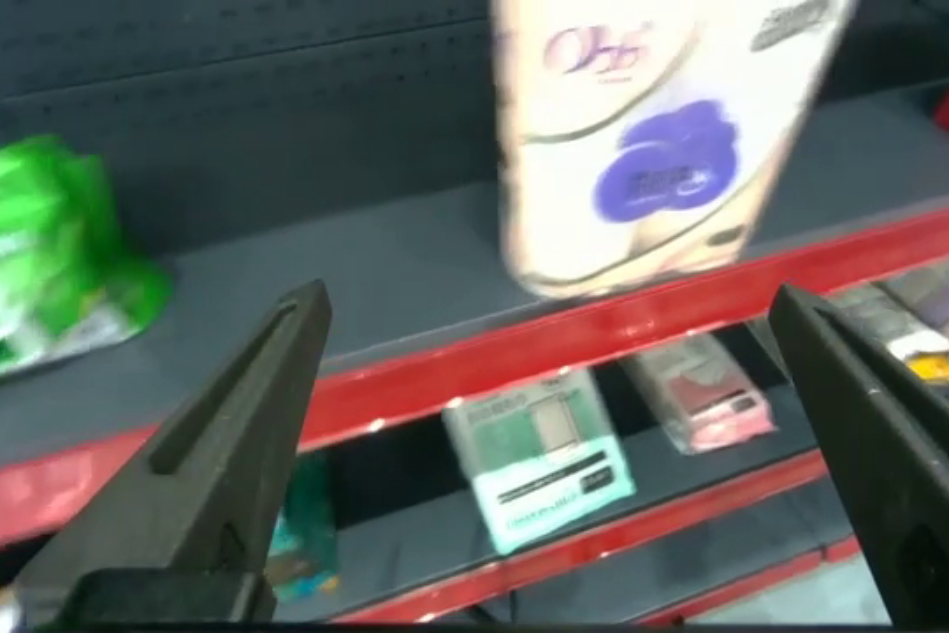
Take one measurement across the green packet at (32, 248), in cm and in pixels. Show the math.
True span ≈ 11.0 cm
Edge pixels: (1, 148), (66, 356)
Span in pixels = √((66 − 1)² + (356 − 148)²) = 218 px
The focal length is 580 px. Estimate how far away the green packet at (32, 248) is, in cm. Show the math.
Distance from the camera = focal length × true span / span in pixels = 580 × 11.0 / 218 = 29.3 cm
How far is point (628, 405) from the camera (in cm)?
77.9
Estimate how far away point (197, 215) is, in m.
0.409
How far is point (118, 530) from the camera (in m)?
0.072
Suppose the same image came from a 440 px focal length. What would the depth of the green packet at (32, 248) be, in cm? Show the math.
Distance from the camera = focal length × true span / span in pixels = 440 × 11.0 / 218 = 22.2 cm
